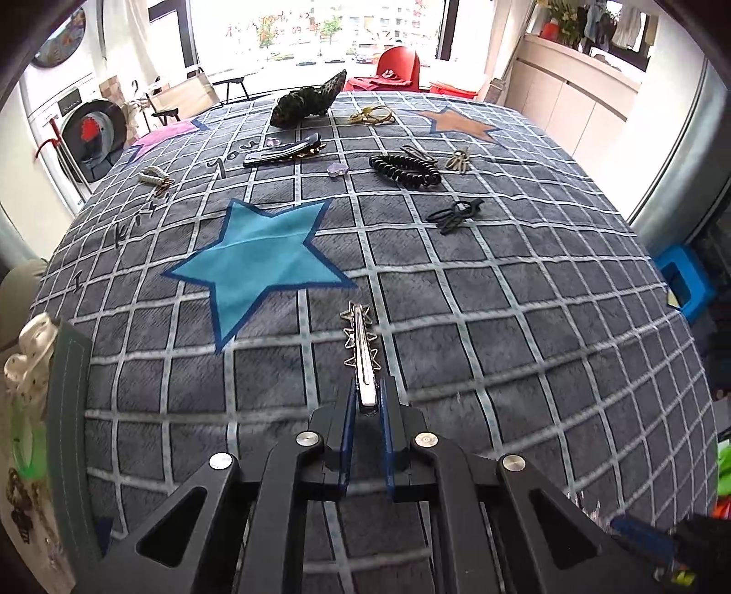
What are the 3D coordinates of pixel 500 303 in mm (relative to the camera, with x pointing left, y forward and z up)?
(-82, 163, 6)

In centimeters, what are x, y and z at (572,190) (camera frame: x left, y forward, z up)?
(-25.0, 25.5, 15.0)

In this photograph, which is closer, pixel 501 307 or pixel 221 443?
pixel 221 443

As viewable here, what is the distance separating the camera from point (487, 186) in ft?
0.753

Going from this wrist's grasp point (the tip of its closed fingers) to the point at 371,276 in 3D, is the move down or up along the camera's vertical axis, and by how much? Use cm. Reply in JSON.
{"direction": "up", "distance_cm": 5.6}

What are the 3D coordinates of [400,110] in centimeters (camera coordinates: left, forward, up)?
(-4.7, 32.9, 29.2)

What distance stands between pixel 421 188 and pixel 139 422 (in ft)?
0.867

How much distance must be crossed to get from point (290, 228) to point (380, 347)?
106mm

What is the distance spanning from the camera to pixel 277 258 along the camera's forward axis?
0.564 feet

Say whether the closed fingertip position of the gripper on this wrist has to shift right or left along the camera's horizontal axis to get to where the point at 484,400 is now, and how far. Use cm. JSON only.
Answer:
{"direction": "right", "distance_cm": 6.0}

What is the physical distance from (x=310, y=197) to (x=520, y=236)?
0.554ft

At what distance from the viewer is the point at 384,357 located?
0.142 metres

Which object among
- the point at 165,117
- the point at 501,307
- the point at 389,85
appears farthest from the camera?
the point at 389,85

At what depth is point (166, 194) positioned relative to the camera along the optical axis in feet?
0.709

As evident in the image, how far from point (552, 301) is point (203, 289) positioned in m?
0.232

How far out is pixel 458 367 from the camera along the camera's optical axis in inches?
5.50

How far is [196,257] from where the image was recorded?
0.171 m

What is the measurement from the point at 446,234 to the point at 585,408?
0.496 ft

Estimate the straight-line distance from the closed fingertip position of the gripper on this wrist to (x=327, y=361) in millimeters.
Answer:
24

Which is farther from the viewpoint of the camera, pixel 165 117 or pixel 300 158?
pixel 165 117

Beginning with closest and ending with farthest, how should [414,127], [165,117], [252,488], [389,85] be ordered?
[252,488] → [414,127] → [165,117] → [389,85]

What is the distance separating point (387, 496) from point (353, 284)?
0.115 meters

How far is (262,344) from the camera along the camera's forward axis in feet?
0.465

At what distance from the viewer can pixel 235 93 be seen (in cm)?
112.9

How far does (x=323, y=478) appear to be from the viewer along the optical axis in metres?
0.068

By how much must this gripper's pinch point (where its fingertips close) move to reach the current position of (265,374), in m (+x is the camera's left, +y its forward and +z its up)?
(0.052, 0.003, 0.003)

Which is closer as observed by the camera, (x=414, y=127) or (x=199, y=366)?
(x=199, y=366)
